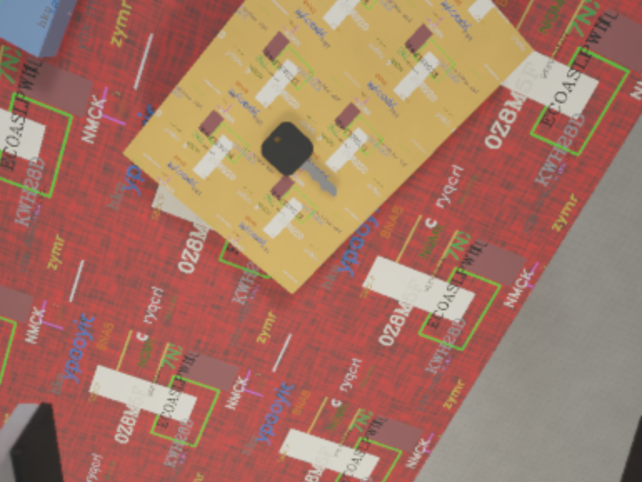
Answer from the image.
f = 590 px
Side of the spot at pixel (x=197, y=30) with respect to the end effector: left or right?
left
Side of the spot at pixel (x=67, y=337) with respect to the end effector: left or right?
left
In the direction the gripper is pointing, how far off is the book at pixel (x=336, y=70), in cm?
27.6 centimeters
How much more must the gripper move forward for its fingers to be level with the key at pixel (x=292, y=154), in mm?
271 millimeters
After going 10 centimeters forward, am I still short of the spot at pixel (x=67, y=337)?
yes
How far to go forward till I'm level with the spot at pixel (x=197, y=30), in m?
0.309 meters
